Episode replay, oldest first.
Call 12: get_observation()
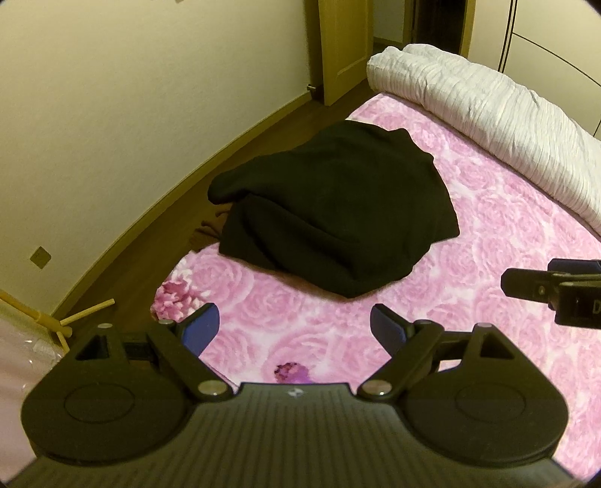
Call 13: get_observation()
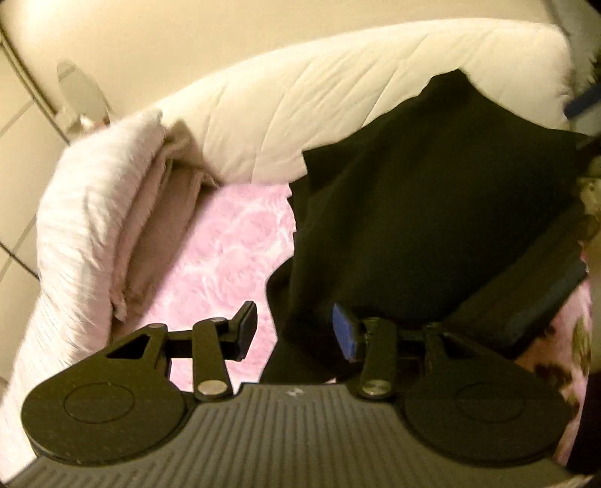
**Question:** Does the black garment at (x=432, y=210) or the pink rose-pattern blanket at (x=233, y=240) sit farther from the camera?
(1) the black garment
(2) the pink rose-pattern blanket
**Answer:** 2

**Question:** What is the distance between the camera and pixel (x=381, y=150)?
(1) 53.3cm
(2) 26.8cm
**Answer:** 2

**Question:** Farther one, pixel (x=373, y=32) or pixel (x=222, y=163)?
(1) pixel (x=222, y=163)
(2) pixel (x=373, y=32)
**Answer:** 1

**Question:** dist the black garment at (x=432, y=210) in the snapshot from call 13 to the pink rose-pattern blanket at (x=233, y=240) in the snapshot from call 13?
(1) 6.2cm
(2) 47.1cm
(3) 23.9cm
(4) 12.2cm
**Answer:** 2

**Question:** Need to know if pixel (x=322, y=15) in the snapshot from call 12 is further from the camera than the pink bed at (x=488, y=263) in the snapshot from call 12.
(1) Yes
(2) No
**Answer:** 1

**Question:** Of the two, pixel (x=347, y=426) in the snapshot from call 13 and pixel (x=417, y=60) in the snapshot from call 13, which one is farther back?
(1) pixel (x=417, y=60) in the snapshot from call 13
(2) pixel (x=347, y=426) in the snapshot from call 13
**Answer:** 1

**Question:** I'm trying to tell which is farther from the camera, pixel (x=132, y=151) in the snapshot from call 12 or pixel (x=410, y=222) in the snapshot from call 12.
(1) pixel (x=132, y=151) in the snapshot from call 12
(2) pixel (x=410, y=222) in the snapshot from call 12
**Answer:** 1

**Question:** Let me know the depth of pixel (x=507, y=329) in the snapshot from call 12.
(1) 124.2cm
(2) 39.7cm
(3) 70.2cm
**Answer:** 2

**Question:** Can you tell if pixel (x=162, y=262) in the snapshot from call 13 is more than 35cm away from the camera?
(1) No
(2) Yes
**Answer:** 2

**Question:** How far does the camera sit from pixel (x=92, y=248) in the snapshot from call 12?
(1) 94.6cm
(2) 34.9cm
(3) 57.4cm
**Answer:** 1

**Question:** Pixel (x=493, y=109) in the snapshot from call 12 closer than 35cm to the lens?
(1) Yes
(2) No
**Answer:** 2

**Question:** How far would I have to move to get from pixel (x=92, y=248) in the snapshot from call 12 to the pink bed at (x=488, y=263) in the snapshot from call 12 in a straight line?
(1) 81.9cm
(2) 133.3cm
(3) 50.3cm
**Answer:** 2

